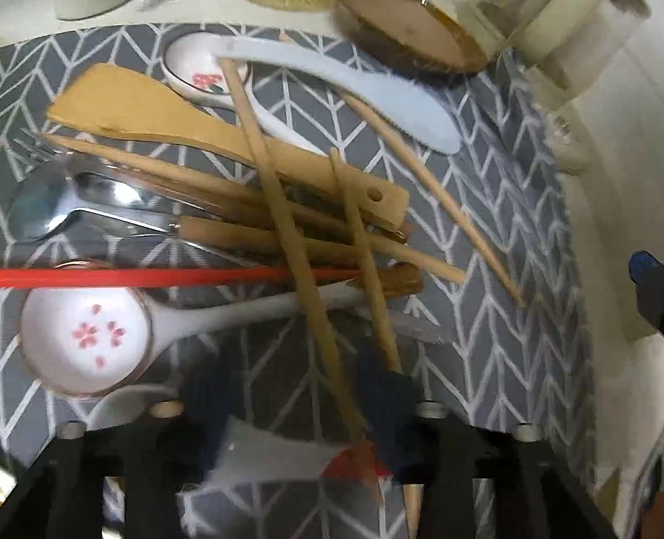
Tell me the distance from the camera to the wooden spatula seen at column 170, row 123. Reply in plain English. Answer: Estimated at 0.131 meters.
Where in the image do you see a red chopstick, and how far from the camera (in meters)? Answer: column 84, row 276, 0.094 meters
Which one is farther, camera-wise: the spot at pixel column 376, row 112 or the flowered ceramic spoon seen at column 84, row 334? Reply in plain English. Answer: the spot at pixel column 376, row 112
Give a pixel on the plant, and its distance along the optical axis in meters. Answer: I can't see the plant here.
